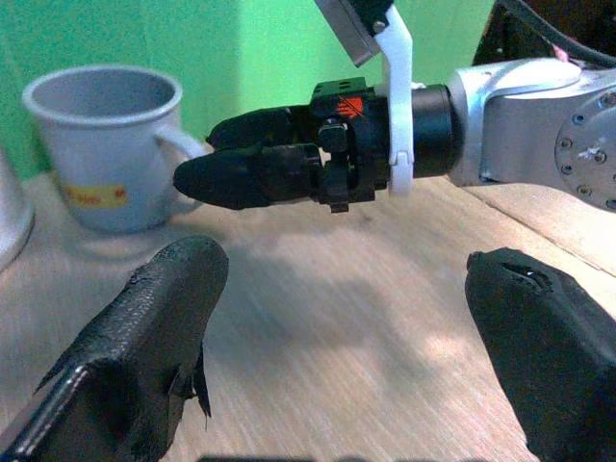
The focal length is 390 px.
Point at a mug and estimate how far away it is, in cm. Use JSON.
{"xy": [101, 144], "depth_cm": 20.1}
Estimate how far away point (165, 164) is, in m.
0.227
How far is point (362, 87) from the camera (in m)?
0.190
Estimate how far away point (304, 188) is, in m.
0.189
